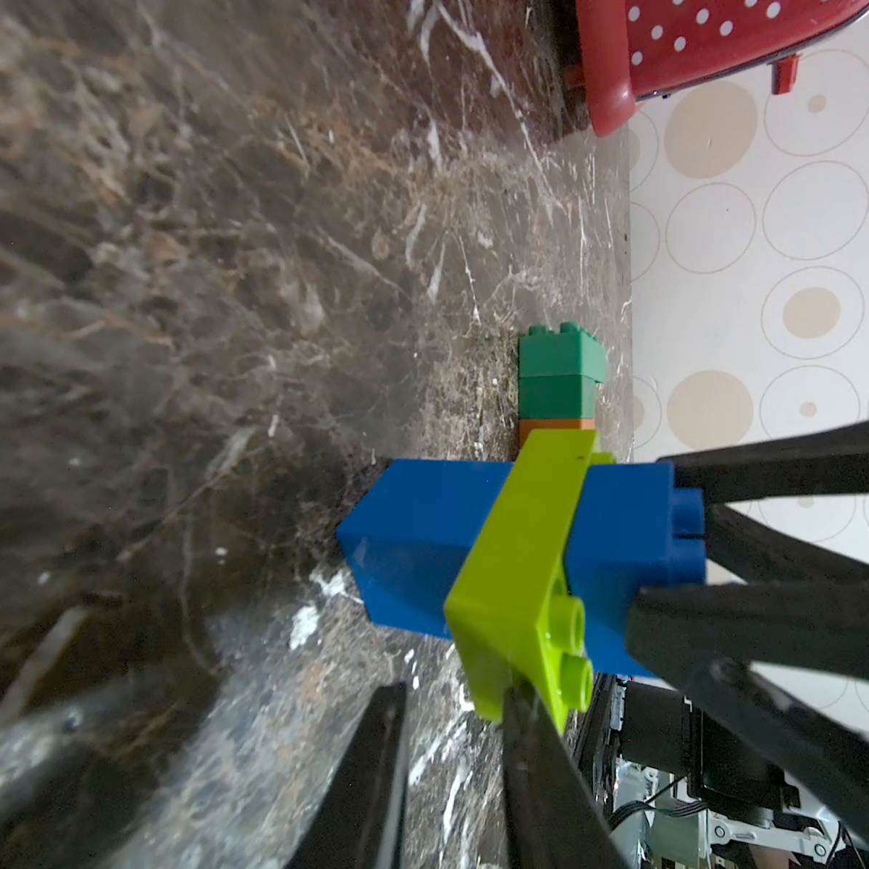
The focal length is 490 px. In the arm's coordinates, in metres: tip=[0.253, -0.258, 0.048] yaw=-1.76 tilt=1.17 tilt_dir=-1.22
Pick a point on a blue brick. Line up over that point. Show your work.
Blue brick: pixel (408, 532)
Where the gripper would land: (300, 670)
Error right in the picture ≈ 0.012 m
Error up in the picture ≈ 0.029 m
Picture right, in the arm's axes = (cos(yaw), sin(yaw)) = (cos(-1.76), sin(-1.76)) = (-0.188, -0.982)
Picture up, in the arm's axes = (-sin(yaw), cos(yaw)) = (0.982, -0.188)
Move = error right × picture right + error up × picture up = 0.012 × (-0.188, -0.982) + 0.029 × (0.982, -0.188) = (0.026, -0.017) m
Goal = tip + move = (0.253, -0.258) + (0.026, -0.017) = (0.279, -0.275) m
Length of the move = √(0.026² + (-0.017)²) = 0.031 m
Lined up before moving (within 0.02 m)? 0.031 ≥ 0.02, so no
